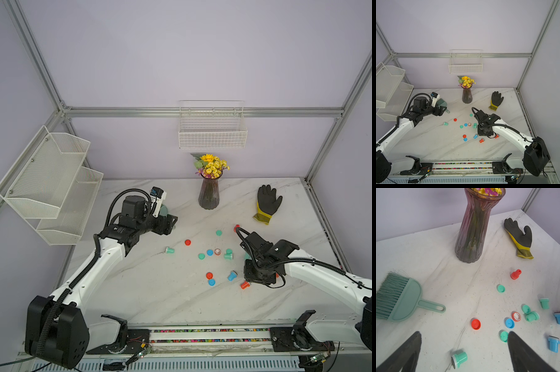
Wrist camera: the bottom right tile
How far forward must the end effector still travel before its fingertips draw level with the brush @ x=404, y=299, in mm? Looks like 171 mm.
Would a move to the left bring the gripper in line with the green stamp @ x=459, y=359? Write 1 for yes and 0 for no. 1
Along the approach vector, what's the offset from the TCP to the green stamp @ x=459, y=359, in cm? 7.0 cm from the fingertips.
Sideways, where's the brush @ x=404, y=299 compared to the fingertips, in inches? My estimate is 6.8 in left.
